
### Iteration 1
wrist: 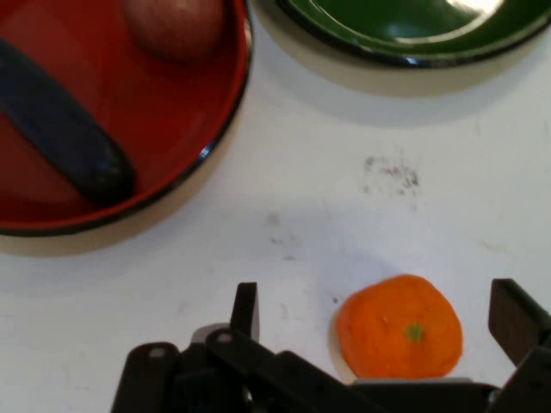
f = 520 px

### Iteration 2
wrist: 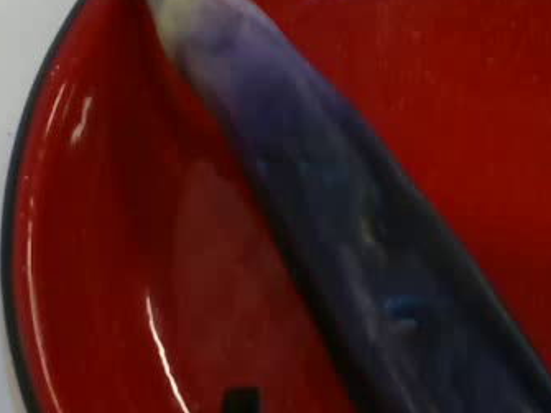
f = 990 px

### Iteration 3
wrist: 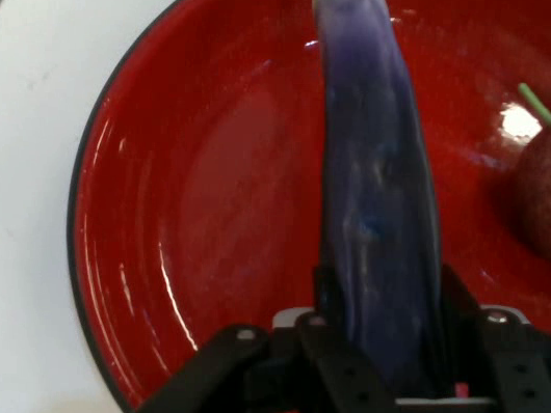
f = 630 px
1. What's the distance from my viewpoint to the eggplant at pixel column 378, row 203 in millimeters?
approx. 167 millimetres
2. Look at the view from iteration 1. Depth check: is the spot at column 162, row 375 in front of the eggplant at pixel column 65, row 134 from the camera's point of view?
yes
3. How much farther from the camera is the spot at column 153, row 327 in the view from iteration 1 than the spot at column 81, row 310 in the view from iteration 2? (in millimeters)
56 millimetres
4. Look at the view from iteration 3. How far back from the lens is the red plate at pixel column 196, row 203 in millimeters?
approx. 265 millimetres
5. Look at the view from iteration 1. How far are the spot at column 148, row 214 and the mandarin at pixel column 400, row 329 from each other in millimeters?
approx. 165 millimetres
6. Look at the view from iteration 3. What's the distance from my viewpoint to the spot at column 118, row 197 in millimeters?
approx. 249 millimetres
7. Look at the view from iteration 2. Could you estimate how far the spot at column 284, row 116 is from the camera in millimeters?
approx. 228 millimetres
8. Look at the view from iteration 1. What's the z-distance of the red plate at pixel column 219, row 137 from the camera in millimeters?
approx. 295 millimetres
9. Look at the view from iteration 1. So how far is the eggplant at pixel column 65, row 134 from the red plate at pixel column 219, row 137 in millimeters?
approx. 85 millimetres
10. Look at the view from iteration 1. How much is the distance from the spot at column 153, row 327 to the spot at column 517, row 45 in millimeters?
approx. 270 millimetres
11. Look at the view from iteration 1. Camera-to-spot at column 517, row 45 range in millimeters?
approx. 309 millimetres
